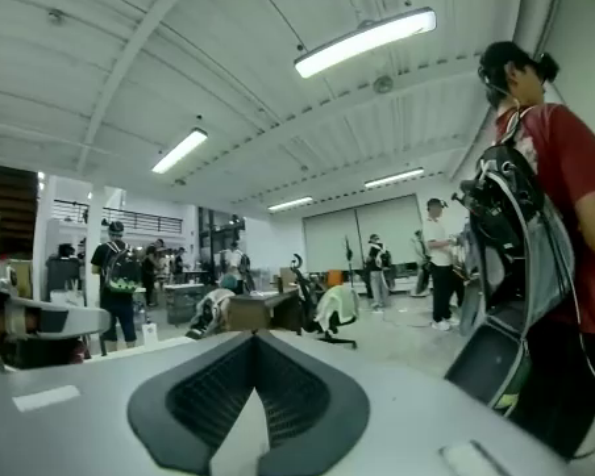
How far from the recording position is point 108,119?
4.733ft

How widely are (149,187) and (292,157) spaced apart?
2.881 m

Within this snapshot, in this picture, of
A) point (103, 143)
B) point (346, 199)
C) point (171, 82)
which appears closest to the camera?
point (171, 82)

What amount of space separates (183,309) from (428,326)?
13.787ft

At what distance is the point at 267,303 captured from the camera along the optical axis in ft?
6.125

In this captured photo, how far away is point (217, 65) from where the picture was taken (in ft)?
4.425

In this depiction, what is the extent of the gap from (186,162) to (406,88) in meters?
3.193

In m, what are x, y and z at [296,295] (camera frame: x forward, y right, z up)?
(2.362, 0.003, -0.689)

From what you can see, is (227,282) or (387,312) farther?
(387,312)

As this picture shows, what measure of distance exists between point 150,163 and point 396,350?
432.2cm

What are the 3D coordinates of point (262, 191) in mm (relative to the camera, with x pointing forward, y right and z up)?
(4577, -808, 1114)

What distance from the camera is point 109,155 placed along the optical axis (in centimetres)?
204.0

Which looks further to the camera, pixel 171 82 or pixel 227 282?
pixel 227 282

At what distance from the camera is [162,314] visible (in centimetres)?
348.2

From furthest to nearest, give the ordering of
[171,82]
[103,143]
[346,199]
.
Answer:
[346,199]
[103,143]
[171,82]

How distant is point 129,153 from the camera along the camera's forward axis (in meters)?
2.159

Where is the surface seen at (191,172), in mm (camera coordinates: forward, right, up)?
(3172, -1897, 1206)

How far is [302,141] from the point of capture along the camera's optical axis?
2854 millimetres

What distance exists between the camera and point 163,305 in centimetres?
374.5

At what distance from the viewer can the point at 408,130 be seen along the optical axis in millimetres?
2811

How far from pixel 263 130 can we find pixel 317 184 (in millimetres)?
1964

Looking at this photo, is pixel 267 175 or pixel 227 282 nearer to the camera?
pixel 227 282

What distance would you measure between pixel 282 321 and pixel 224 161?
98.58 inches
